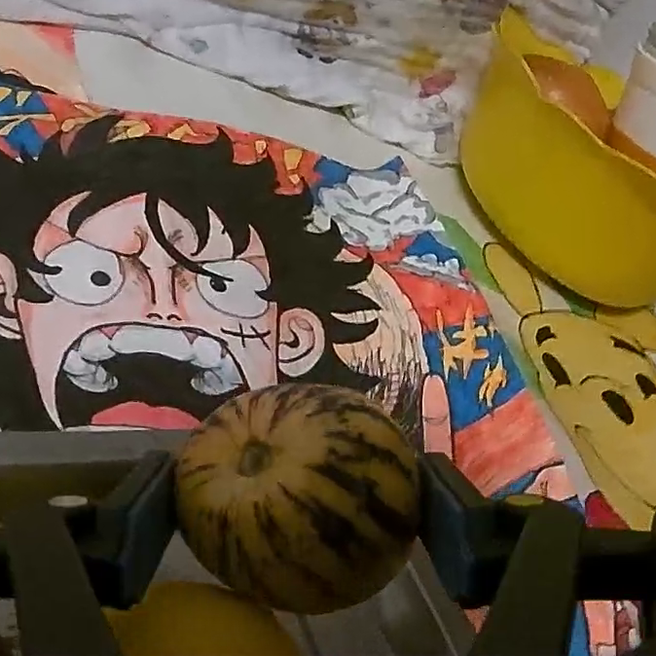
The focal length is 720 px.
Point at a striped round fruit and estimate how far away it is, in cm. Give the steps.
Pixel: (297, 488)
Opposite edges: (177, 499), (419, 499)
Size in the image = 419 - 177 = 242 px
True size ≈ 4.6 cm
Depth = focal length · true size / size in the image = 720 · 4.6 / 242 = 13.7 cm
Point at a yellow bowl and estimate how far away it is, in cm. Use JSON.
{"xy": [589, 215], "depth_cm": 36.2}
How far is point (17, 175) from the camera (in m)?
0.260
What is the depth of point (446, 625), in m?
0.193
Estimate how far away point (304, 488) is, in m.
0.127
